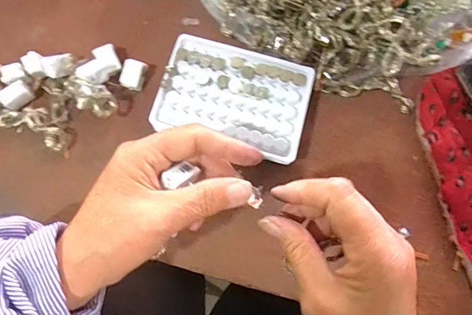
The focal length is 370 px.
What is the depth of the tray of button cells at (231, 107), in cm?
34.0
